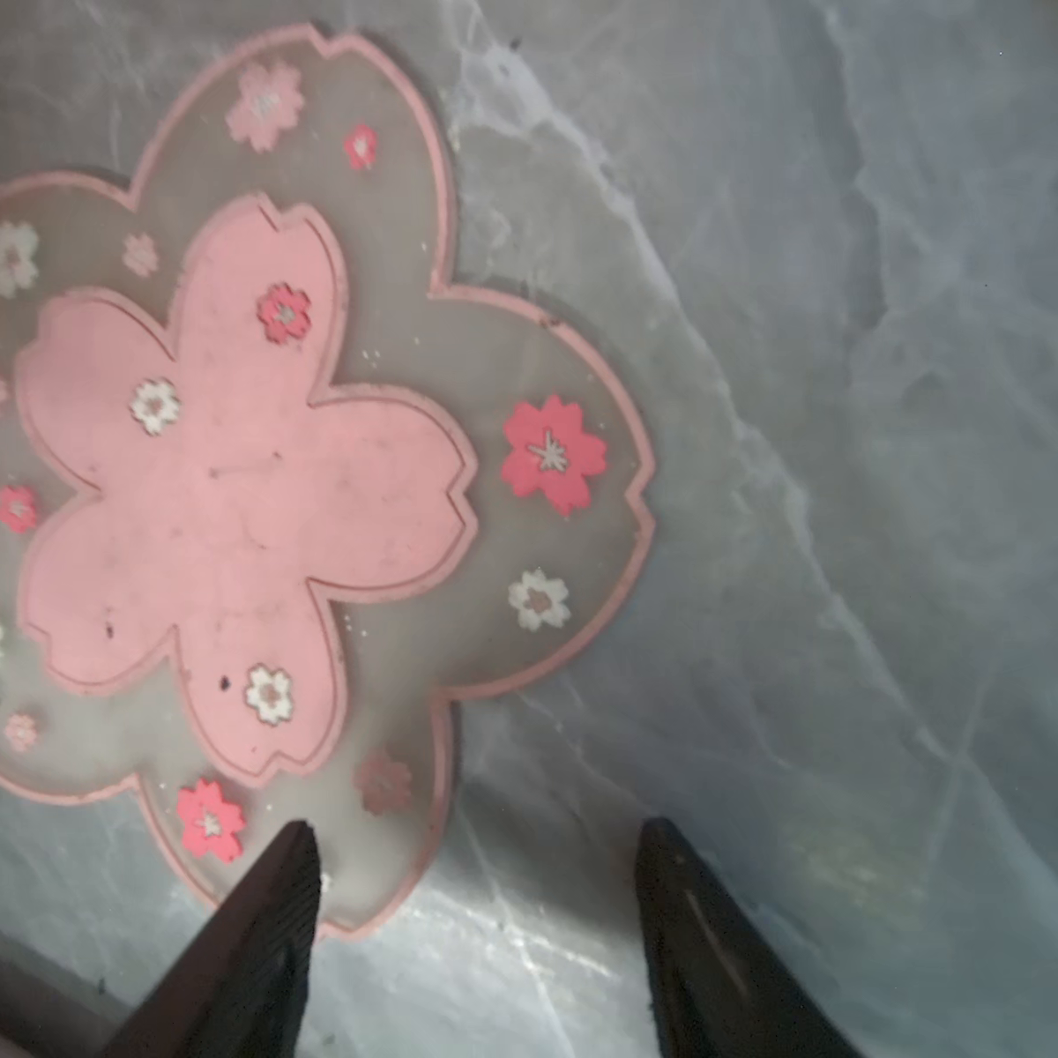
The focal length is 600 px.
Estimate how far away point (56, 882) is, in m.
0.126
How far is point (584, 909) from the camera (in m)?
0.100
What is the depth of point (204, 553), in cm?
11.5
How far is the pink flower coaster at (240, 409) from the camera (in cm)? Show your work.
Actual size ≈ 14.5 cm
Edges: (23, 179), (450, 792)
Apparent size = √((450 - 23)² + (792 - 179)²) = 747 px
Depth = focal length · actual size / apparent size = 600 · 14.5 / 747 = 11.6 cm
